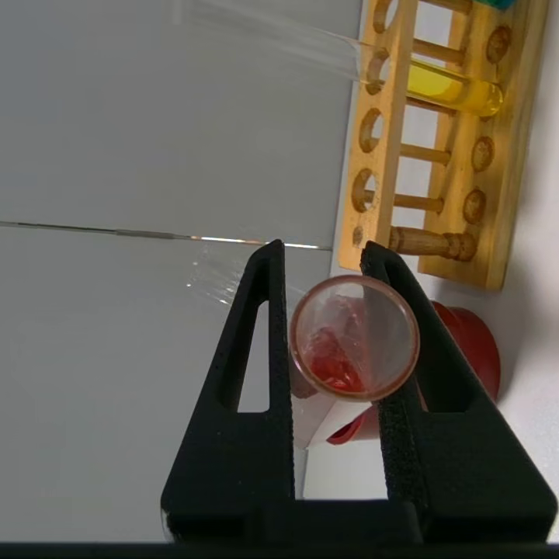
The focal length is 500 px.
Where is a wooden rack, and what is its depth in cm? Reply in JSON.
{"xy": [491, 51], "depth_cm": 28.2}
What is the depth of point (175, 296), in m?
0.442
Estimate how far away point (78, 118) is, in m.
0.393
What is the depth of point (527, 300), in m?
0.264
